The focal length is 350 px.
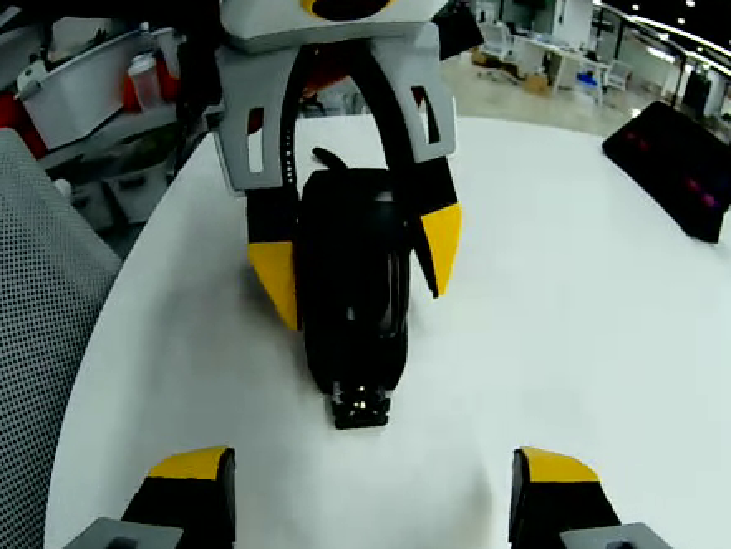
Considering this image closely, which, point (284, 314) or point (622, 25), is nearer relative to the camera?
point (284, 314)

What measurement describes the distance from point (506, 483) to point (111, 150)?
180.0 cm

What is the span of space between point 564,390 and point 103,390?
0.261 m

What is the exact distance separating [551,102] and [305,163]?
3.533 meters

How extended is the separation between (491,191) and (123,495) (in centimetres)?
35.0

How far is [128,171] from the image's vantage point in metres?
1.145

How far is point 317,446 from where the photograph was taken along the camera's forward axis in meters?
0.145

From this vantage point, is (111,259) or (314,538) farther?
(111,259)

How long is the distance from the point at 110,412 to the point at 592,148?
24.02 inches

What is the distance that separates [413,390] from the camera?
6.56 inches

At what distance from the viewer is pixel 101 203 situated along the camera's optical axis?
1200mm

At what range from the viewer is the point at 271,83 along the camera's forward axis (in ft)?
0.410

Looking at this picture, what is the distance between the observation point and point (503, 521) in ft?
0.382

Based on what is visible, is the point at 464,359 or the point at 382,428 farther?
the point at 464,359

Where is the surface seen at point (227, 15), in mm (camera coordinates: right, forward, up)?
(-45, 84, 83)

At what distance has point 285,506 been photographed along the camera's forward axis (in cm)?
12.4

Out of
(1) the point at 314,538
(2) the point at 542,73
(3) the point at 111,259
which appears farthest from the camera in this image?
(2) the point at 542,73

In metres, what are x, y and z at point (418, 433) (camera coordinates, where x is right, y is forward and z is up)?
(0.024, 0.150, -0.074)

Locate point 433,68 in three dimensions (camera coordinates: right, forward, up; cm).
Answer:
(2.9, 13.1, 8.8)

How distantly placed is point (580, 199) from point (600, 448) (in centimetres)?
25.7

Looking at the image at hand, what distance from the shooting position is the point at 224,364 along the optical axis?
17.5 cm

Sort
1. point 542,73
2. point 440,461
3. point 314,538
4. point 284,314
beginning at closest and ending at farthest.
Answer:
1. point 314,538
2. point 440,461
3. point 284,314
4. point 542,73

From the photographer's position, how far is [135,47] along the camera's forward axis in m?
0.831
